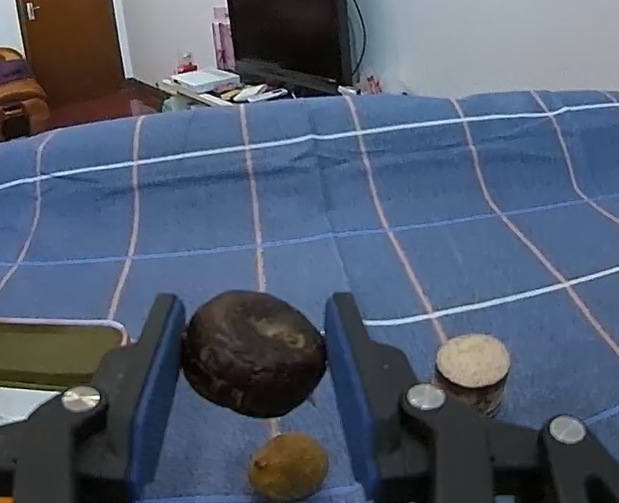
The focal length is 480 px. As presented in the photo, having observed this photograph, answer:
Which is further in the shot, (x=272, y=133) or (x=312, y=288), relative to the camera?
(x=272, y=133)

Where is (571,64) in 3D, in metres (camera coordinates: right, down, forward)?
(0.676, -0.437, 1.015)

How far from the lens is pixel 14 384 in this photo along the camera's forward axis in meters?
0.20

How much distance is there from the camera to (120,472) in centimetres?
6.6

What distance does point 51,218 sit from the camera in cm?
33.9

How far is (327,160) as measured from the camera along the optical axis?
0.35 metres

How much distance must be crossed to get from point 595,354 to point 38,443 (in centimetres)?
24.0

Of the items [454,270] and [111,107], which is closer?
[454,270]

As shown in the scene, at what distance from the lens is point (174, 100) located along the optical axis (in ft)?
7.36

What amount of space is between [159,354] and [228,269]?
0.20 metres

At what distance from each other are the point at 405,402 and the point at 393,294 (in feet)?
0.62

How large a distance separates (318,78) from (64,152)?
140.8 centimetres

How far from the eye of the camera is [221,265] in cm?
29.9

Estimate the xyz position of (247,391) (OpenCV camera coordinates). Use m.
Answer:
(-0.014, 0.033, 0.107)

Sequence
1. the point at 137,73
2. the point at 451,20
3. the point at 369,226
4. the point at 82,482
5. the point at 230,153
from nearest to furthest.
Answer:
the point at 82,482
the point at 369,226
the point at 230,153
the point at 451,20
the point at 137,73

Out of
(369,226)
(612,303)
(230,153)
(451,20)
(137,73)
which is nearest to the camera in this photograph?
(612,303)

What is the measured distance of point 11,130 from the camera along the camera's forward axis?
8.351 feet

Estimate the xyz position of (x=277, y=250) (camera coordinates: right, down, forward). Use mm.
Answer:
(-21, -1, 312)

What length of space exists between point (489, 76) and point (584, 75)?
304 millimetres

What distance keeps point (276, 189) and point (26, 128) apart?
2971 mm

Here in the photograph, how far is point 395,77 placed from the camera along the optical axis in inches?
60.54

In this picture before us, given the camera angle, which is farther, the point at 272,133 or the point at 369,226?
the point at 272,133

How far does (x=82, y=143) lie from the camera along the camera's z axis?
35.7 centimetres
